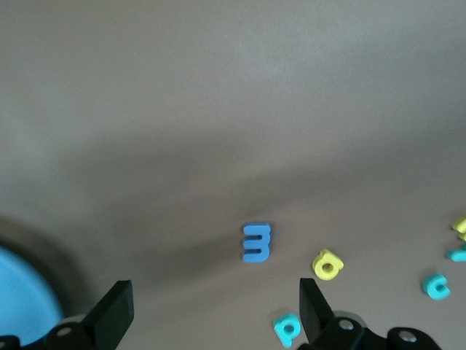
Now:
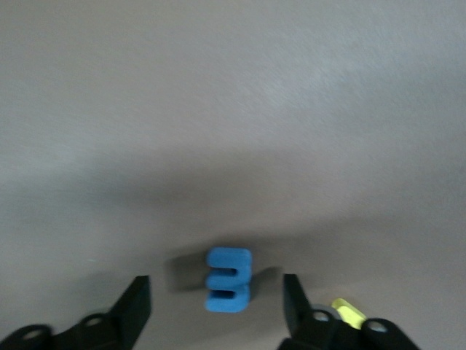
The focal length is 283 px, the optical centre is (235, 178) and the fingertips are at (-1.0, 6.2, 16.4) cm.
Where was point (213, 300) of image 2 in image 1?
[248, 255]
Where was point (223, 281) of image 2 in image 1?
[254, 243]
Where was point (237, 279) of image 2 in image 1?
[262, 241]
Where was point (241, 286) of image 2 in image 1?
[265, 245]
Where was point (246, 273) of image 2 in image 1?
[268, 237]
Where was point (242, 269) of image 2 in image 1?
[265, 235]
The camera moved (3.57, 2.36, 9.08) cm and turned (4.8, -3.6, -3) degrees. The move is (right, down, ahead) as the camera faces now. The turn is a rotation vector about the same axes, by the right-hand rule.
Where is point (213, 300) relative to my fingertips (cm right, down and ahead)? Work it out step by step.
Match in image 1: (248, 255)
Lens distortion: small
Corrected for the turn = (248, 255) rotated by (-4.8, 3.6, 3) degrees = (262, 283)
Disparity in x = 262 - 213 = 49 px
Pixels from centre = 262 - 235 = 27 px
Depth = (focal length * move right - pixels from centre * move ahead) / disparity = (283 * 3.57 - 27 * 9.08) / 49 = (1010.31 - 245.16) / 49 = 765.15 / 49 = 15.6 cm
Right of the camera = (x - centre x) * depth / focal length = (213 - 235) * 15.6 / 283 = -1.2 cm
Down from the camera = (y - centre y) * depth / focal length = (300 - 178) * 15.6 / 283 = 6.7 cm
Offset = (right, down, depth) - fingertips = (-1.2, 6.7, 15.6) - (-1.0, 6.2, 16.4) = (-0.2, 0.5, -0.8) cm
Would the fingertips close on that exact spot? yes
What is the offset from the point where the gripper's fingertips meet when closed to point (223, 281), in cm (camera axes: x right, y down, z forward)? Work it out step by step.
Match in image 1: (254, 243)
Lens distortion: small
Corrected for the turn = (254, 243) rotated by (-4.8, 3.6, 3) degrees = (268, 270)
Disparity in x = 268 - 223 = 45 px
Pixels from centre = 268 - 235 = 33 px
Depth = (focal length * move right - pixels from centre * move ahead) / disparity = (283 * 3.57 - 33 * 9.08) / 45 = (1010.31 - 299.64) / 45 = 710.67 / 45 = 15.8 cm
Right of the camera = (x - centre x) * depth / focal length = (223 - 235) * 15.8 / 283 = -0.7 cm
Down from the camera = (y - centre y) * depth / focal length = (281 - 178) * 15.8 / 283 = 5.8 cm
Offset = (right, down, depth) - fingertips = (-0.7, 5.8, 15.8) - (-1.0, 6.2, 16.4) = (0.3, -0.4, -0.6) cm
Would the fingertips close on that exact spot? yes
